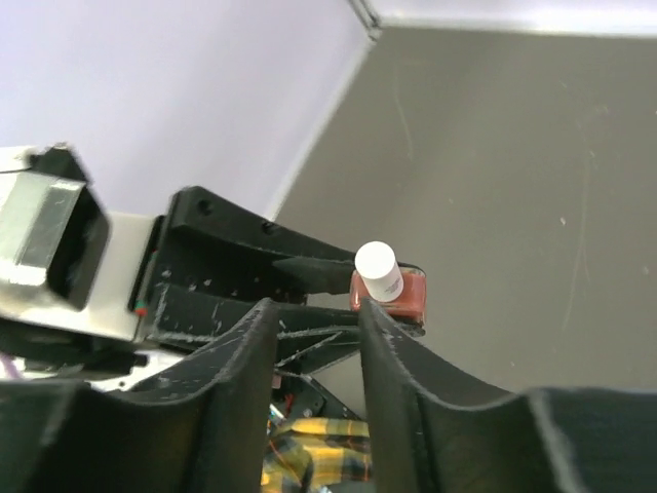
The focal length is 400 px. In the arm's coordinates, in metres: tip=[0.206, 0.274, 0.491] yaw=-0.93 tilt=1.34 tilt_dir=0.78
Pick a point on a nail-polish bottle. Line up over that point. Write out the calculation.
Nail-polish bottle: pixel (397, 288)
Going straight down, the gripper lands at: (517, 396)
Gap right in the picture ≈ 0.017 m (measured in the arm's xy plane; from this camera angle, the point appears left of the landing spot)
Gap up in the picture ≈ 0.015 m
Picture right, in the arm's axes = (cos(yaw), sin(yaw)) = (cos(-0.93), sin(-0.93)) = (0.598, -0.802)
Picture up, in the arm's axes = (-sin(yaw), cos(yaw)) = (0.802, 0.598)
Move = gap right × picture right + gap up × picture up = 0.017 × (0.598, -0.802) + 0.015 × (0.802, 0.598) = (0.022, -0.005) m
New position = tip + move = (0.206, 0.274) + (0.022, -0.005) = (0.228, 0.269) m
Length of the move = √(0.022² + (-0.005)²) = 0.023 m
Lined up already (within 0.02 m)? 0.023 ≥ 0.02, so no
